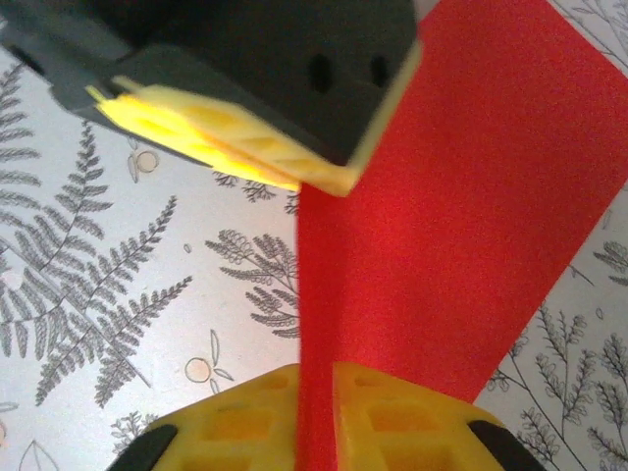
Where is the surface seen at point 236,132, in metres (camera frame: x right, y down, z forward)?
(-0.013, -0.017, 0.063)

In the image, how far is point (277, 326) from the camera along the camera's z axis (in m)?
0.131

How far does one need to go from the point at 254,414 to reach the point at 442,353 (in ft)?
0.264

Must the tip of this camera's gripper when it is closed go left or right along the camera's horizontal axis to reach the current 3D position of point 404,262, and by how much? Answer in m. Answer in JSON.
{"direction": "right", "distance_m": 0.029}

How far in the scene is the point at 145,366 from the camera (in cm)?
12.6

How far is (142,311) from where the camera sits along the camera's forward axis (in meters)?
0.127

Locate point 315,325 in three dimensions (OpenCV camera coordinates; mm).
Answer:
(0, 30, 127)

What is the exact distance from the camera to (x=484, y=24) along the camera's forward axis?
143mm

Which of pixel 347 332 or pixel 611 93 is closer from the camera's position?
pixel 347 332

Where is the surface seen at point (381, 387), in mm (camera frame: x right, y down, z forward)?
(13, 30, 76)

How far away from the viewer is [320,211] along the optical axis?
0.429 ft

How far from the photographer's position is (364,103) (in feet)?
0.222

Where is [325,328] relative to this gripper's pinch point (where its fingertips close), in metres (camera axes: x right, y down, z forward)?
(0.002, -0.005, 0.033)

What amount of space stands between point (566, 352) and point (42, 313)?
0.183m

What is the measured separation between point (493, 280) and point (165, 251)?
0.114 metres

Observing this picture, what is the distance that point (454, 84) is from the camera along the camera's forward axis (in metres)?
0.140

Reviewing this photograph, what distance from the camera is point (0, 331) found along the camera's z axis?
123 millimetres

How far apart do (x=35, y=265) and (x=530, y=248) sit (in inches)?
6.72

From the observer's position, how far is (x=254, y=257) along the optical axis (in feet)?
0.434

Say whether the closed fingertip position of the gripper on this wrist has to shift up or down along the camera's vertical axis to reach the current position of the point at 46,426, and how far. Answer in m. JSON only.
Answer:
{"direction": "down", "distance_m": 0.026}

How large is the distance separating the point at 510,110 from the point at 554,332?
8.3 cm

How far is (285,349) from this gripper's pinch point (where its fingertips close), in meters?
0.039

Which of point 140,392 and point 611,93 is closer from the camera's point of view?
point 140,392

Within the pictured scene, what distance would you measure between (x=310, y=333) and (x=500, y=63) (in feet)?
0.398
